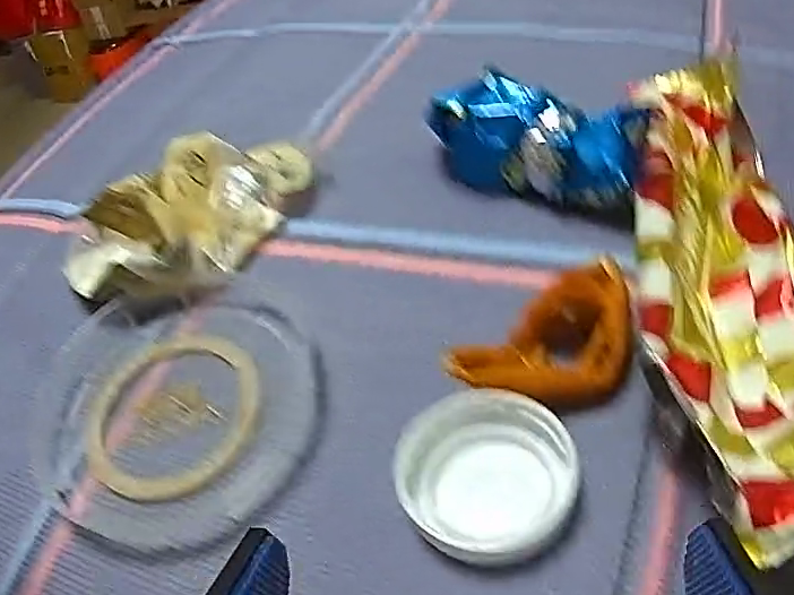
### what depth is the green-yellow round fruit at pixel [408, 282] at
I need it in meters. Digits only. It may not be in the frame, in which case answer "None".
None

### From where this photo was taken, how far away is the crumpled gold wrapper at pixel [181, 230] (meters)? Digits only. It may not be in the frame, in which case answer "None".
0.203

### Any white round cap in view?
Yes

